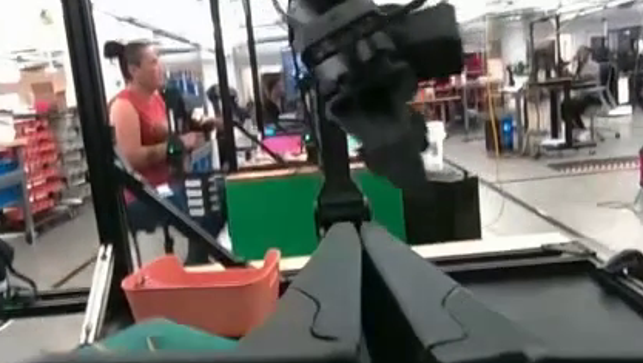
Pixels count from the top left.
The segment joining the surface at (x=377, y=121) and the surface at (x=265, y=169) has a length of 1.86 meters.
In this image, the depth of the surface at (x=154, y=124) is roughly 2.34 meters.
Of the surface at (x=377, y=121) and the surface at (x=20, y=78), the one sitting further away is the surface at (x=20, y=78).
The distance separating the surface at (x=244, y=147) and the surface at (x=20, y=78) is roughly 3.16 meters.
